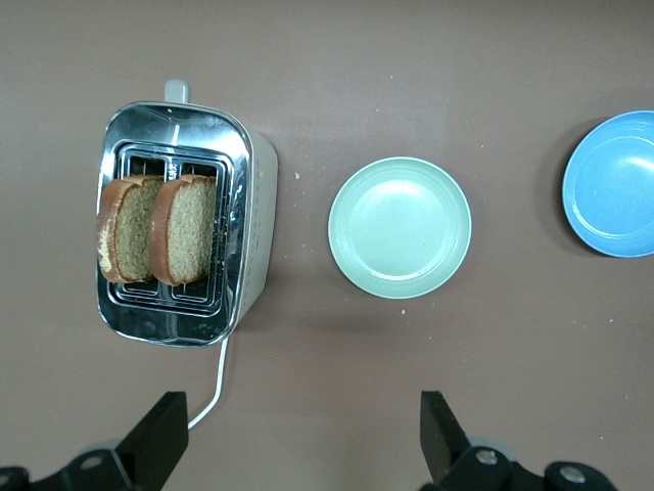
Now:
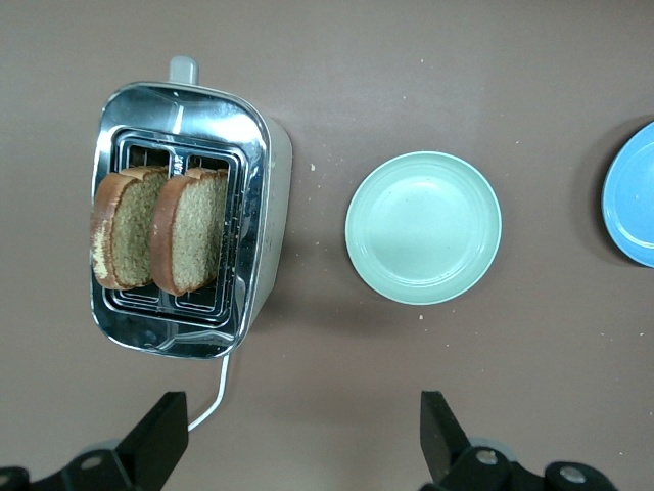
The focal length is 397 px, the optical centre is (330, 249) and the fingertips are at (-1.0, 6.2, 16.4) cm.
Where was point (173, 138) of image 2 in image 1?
[168, 149]
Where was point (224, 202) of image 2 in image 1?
[214, 203]
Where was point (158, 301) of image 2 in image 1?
[157, 294]
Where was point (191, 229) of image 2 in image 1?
[184, 226]
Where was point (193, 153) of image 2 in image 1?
[186, 161]
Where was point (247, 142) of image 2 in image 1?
[233, 150]
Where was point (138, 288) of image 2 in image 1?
[139, 283]
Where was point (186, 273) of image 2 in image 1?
[181, 266]
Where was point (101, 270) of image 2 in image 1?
[106, 264]
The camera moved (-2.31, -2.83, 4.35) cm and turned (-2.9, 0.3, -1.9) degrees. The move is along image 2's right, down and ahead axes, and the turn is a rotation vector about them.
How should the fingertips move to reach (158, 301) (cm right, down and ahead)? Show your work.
In image 1: (157, 294)
Lens distortion: small
With the camera's turn undone = (157, 294) rotated by (2.9, -0.3, 1.9) degrees = (154, 268)
Shift in y = 268 - 301 = -33 px
Pixels from centre = 268 - 249 = 19 px
Depth = (focal length · move down - pixels from centre · move ahead) / shift = (397 · (-2.83) - 19 · 4.35) / (-33) = (-1123.51 - 82.65) / (-33) = -1206.16 / (-33) = 36.6 cm
Right of the camera = (x - centre x) · depth / focal length = (158 - 330) · 36.6 / 397 = -15.9 cm
Down from the camera = (y - centre y) · depth / focal length = (301 - 249) · 36.6 / 397 = 4.8 cm
Offset = (right, down, depth) - fingertips = (-15.9, 4.8, 36.6) - (-1.0, 6.2, 16.4) = (-14.9, -1.4, 20.2) cm
Between the fingers? no
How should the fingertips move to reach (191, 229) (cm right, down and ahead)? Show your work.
In image 1: (184, 226)
Lens distortion: small
With the camera's turn undone = (184, 226) rotated by (2.9, -0.3, 1.9) degrees = (182, 201)
Shift in y = 201 - 229 = -28 px
Pixels from centre = 201 - 249 = -48 px
Depth = (focal length · move down - pixels from centre · move ahead) / shift = (397 · (-2.83) - (-48) · 4.35) / (-28) = (-1123.51 - (-208.8)) / (-28) = -914.71 / (-28) = 32.7 cm
Right of the camera = (x - centre x) · depth / focal length = (191 - 330) · 32.7 / 397 = -11.4 cm
Down from the camera = (y - centre y) · depth / focal length = (229 - 249) · 32.7 / 397 = -1.6 cm
Offset = (right, down, depth) - fingertips = (-11.4, -1.6, 32.7) - (-1.0, 6.2, 16.4) = (-10.4, -7.8, 16.3) cm
Between the fingers? no
